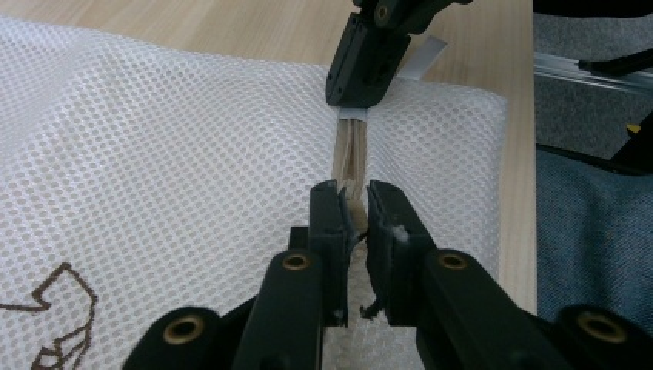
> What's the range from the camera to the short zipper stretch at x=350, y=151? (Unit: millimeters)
151 mm from the camera.
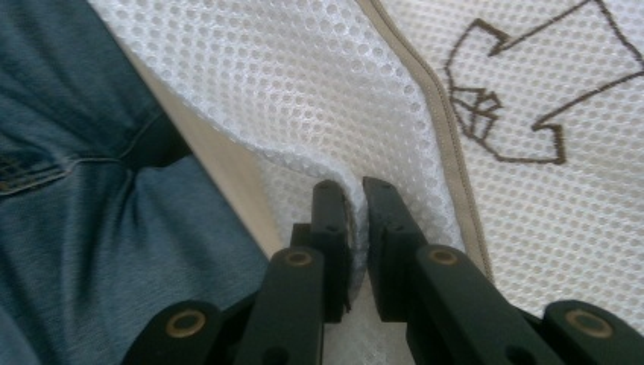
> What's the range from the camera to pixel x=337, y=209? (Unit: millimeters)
83 mm from the camera.
